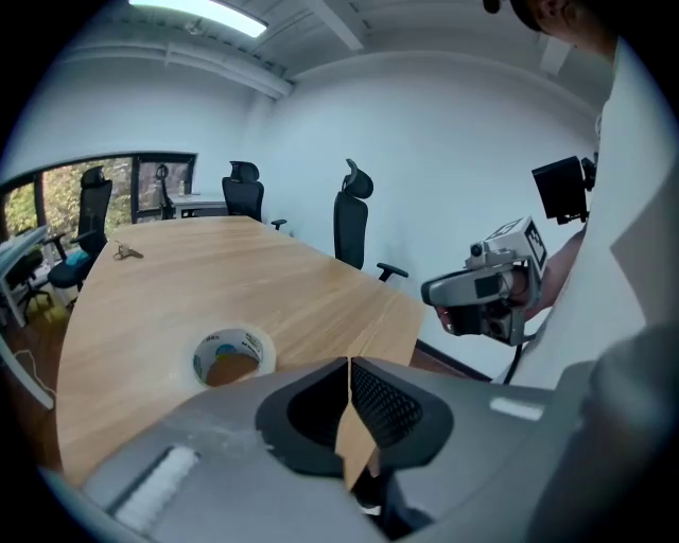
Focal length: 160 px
[request] From the camera, how far is the tape at (231, 356)?
A. 18.9 cm
B. 11.2 cm
C. 6.7 cm
D. 31.8 cm
[reply] A.
[request] Say how far the tape at (231, 356) is from point (425, 316).
A. 73.8 cm
B. 138.2 cm
[reply] B.
[request] How far do you reckon point (422, 199) is from point (219, 278)?
A. 127.3 cm
B. 233.6 cm
[reply] A.
[request] Which is closest to the camera between point (422, 199) and point (219, 278)?
A. point (219, 278)
B. point (422, 199)
[reply] A.
[request] Which has the lower depth value, point (361, 333) or point (338, 231)?
A. point (338, 231)
B. point (361, 333)
[reply] B.
